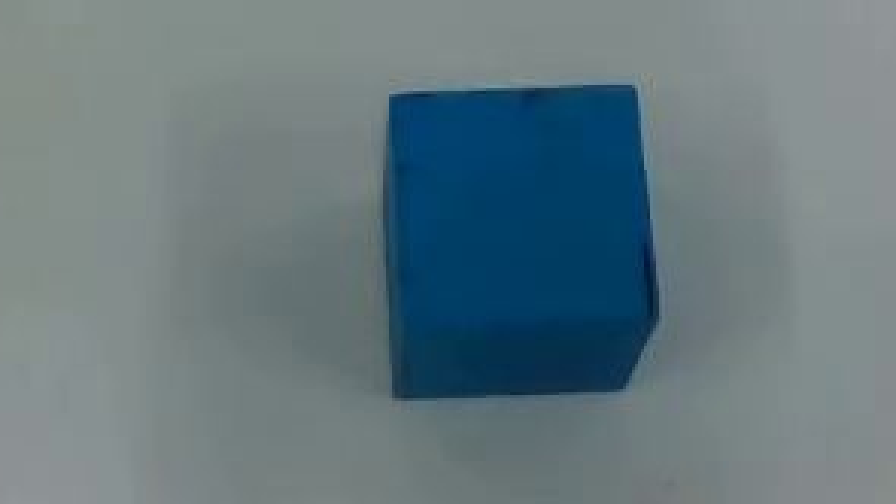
Question: How wide do my fingers need to spread to hold the blue cube? Answer in millimetres.
Answer: Approximately 50 mm.

